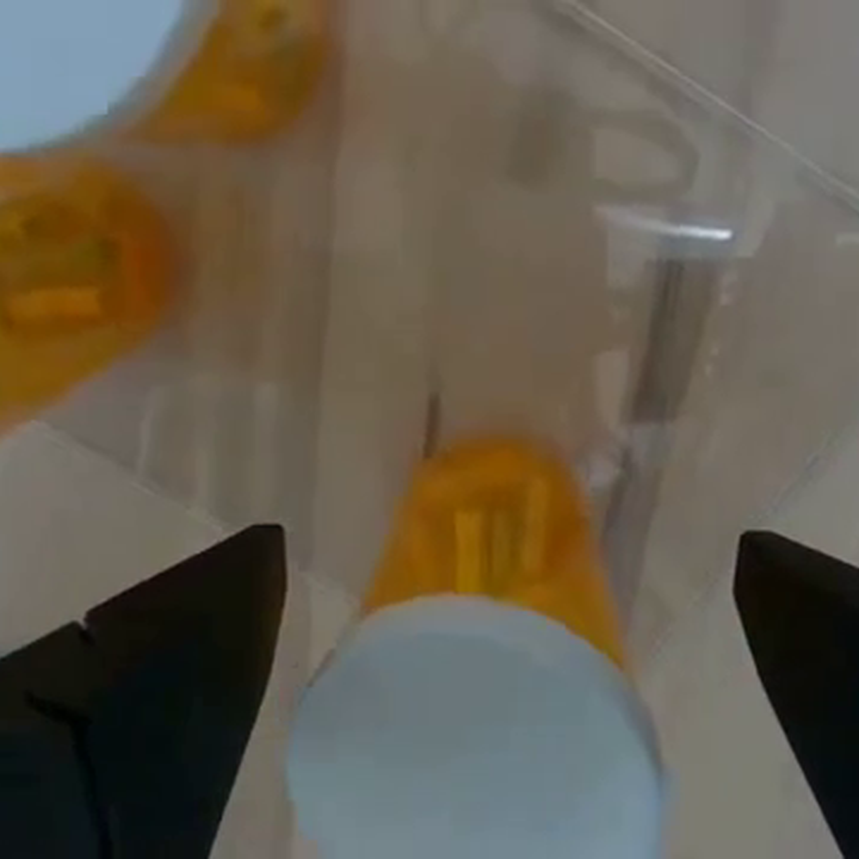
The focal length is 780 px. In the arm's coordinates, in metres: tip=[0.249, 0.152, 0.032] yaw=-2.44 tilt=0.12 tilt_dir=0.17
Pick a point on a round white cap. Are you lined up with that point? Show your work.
Round white cap: at (476, 681)
Going straight down, the gripper lands at: (528, 572)
Offset right in the picture ≈ -0.006 m
Offset up in the picture ≈ 0.000 m
Picture right, in the arm's axes = (cos(yaw), sin(yaw)) = (cos(-2.44), sin(-2.44)) = (-0.764, -0.645)
Picture up, in the arm's axes = (-sin(yaw), cos(yaw)) = (0.645, -0.764)
Move = offset right · picture right + offset up · picture up = -0.006 · (-0.764, -0.645) + 0.000 · (0.645, -0.764) = (0.005, 0.004) m
Target = tip + move = (0.249, 0.152) + (0.005, 0.004) = (0.254, 0.156) m
Distance to move = √(0.005² + 0.004²) = 0.006 m
Lined up (within 0.02 m)? 0.006 < 0.02, so yes
